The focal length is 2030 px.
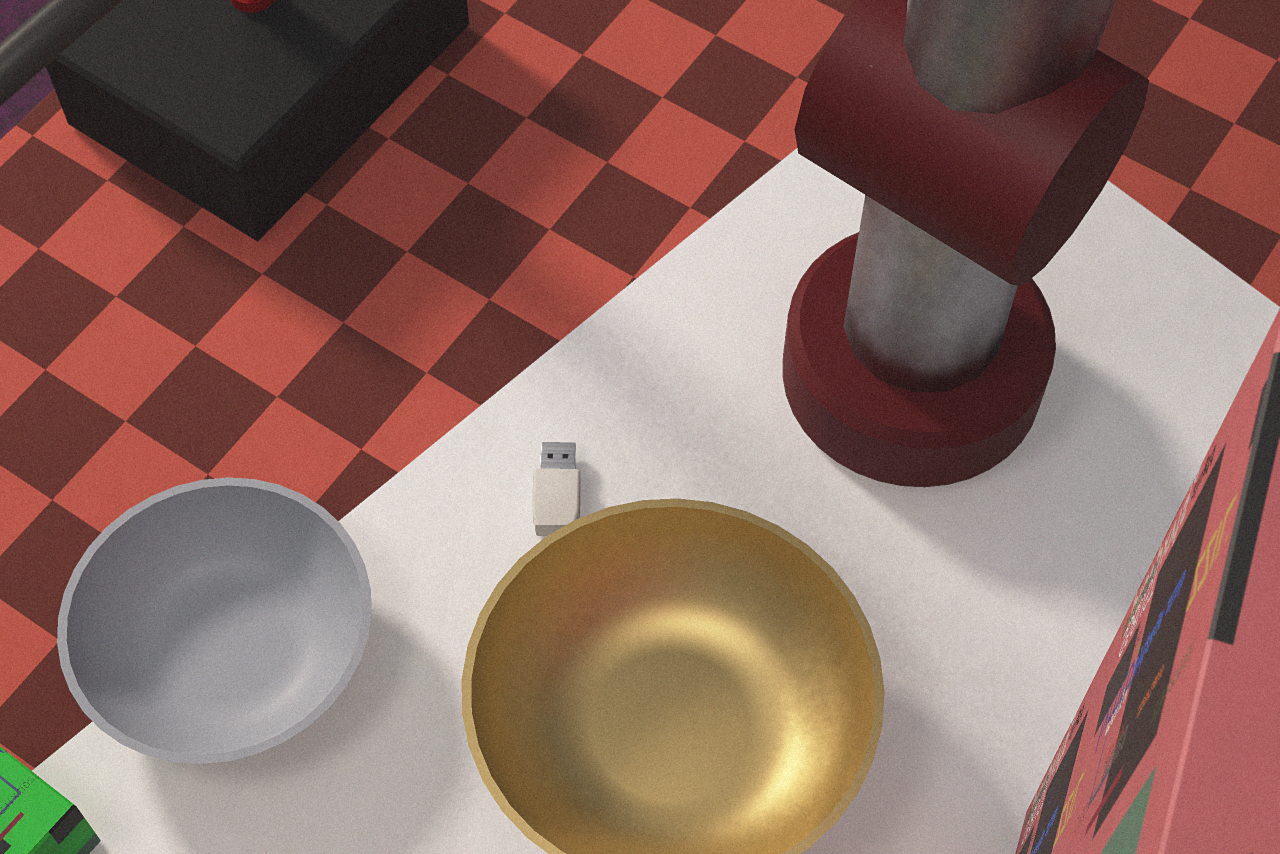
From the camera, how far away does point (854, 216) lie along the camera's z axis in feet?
2.479

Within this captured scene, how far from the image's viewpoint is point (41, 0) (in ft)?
6.497

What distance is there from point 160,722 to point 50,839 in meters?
0.056

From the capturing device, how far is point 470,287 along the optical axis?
74.1cm

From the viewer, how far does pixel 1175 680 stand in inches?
14.74

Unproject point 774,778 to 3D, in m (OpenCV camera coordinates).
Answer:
(0.043, 0.111, 0.640)

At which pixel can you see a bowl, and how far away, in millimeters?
[214, 620], 669 millimeters

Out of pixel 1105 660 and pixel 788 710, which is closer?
pixel 1105 660

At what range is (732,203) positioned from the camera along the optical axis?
0.758 metres

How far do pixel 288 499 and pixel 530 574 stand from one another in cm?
8.6

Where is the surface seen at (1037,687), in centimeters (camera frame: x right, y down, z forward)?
(13.0, 8.5, 66.2)

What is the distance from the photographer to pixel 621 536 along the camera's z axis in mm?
659

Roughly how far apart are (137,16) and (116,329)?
116 millimetres

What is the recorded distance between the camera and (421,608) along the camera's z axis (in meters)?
0.675

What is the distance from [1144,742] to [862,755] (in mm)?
226

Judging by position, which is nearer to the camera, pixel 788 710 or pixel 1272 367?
pixel 1272 367

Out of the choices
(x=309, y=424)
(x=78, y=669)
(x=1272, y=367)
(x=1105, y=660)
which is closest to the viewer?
(x=1272, y=367)

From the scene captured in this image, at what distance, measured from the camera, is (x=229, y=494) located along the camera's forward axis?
26.42 inches
